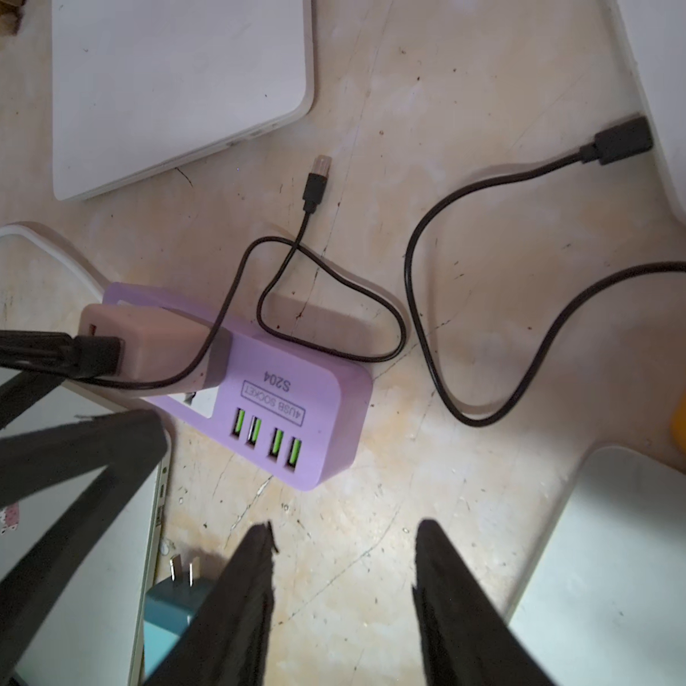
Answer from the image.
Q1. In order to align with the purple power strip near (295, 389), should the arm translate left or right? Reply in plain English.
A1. For alignment with the purple power strip near (295, 389), the direction of travel is left.

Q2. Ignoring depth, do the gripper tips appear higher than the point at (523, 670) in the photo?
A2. Yes.

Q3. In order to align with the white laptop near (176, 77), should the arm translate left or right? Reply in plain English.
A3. For alignment with the white laptop near (176, 77), the direction of travel is left.

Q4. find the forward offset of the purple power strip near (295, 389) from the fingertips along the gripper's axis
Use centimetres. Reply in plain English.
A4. The approach depth from the fingertips to the purple power strip near (295, 389) is about 7 centimetres.

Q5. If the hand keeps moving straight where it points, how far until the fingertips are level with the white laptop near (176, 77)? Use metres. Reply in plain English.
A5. Looking down the gripper's axis, the fingertips are behind the white laptop near (176, 77) by 0.19 metres.

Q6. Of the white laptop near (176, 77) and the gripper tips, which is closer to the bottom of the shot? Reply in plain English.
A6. The gripper tips are closer to the bottom edge than the white laptop near (176, 77).

